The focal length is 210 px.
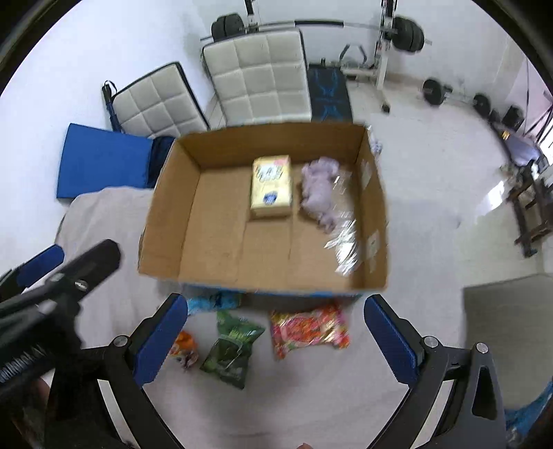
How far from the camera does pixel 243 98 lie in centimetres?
79.1

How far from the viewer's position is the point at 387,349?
0.08 meters

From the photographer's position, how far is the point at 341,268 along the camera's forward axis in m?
0.32

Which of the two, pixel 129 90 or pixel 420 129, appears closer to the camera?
pixel 129 90

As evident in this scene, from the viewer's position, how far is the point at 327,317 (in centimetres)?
28.9

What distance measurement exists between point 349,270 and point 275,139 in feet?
0.81

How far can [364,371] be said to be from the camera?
0.27 metres

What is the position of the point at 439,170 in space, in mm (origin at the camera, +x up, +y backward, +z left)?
(445, -1108, -1150)

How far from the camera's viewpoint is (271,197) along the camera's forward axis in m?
0.33

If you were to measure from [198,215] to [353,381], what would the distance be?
1.328ft

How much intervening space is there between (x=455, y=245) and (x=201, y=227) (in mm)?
490

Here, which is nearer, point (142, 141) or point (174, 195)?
point (174, 195)

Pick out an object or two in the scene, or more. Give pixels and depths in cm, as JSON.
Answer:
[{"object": "lilac soft cloth", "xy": [319, 192], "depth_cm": 31.9}, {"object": "yellow tissue pack", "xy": [271, 190], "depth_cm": 33.4}, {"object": "open cardboard box", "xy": [166, 214], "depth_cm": 32.8}]

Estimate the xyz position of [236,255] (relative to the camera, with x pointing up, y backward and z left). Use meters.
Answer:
(-0.036, -0.355, 0.065)

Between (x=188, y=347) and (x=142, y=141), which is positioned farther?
(x=142, y=141)

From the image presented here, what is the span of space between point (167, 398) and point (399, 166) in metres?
1.53

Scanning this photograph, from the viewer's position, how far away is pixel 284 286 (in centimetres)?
32.6

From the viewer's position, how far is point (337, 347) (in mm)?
288
